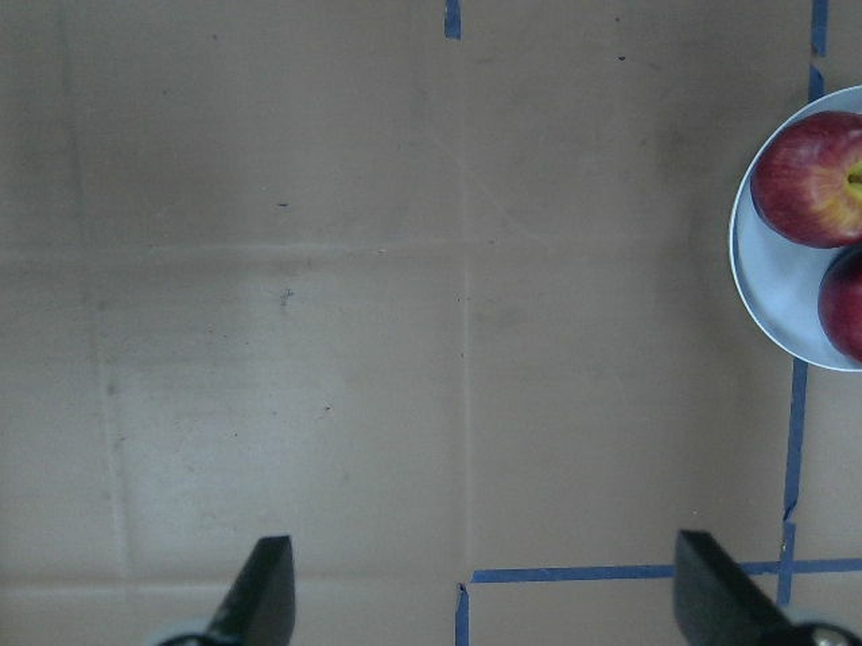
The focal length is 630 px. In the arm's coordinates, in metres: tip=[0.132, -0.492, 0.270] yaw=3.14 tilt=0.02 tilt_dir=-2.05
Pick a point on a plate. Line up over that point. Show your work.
Plate: pixel (779, 272)
Spot straight below the gripper: (450, 376)
Error right in the image ~ 0.218 m
Error up in the image ~ 0.066 m
Image right, in the arm's axes = (cos(yaw), sin(yaw)) = (cos(3.14), sin(3.14)) = (-1.000, 0.002)
Image up, in the arm's axes = (-sin(yaw), cos(yaw)) = (-0.002, -1.000)
Move = error right * image right + error up * image up = 0.218 * (-1.000, 0.002) + 0.066 * (-0.002, -1.000) = (-0.218, -0.066) m
Target = tip + move = (0.132, -0.492) + (-0.218, -0.066) = (-0.086, -0.558) m
Distance to move = sqrt((-0.218)**2 + (-0.066)**2) = 0.228 m
Already lined up (within 0.02 m)? 0.228 >= 0.02, so no
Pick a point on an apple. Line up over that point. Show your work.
Apple: pixel (806, 178)
Spot straight below the gripper: (450, 376)
Error right in the image ~ 0.195 m
Error up in the image ~ 0.118 m
Image right, in the arm's axes = (cos(yaw), sin(yaw)) = (cos(3.14), sin(3.14)) = (-1.000, 0.002)
Image up, in the arm's axes = (-sin(yaw), cos(yaw)) = (-0.002, -1.000)
Move = error right * image right + error up * image up = 0.195 * (-1.000, 0.002) + 0.118 * (-0.002, -1.000) = (-0.195, -0.118) m
Target = tip + move = (0.132, -0.492) + (-0.195, -0.118) = (-0.063, -0.610) m
Distance to move = sqrt((-0.195)**2 + (-0.118)**2) = 0.228 m
Already lined up (within 0.02 m)? 0.228 >= 0.02, so no
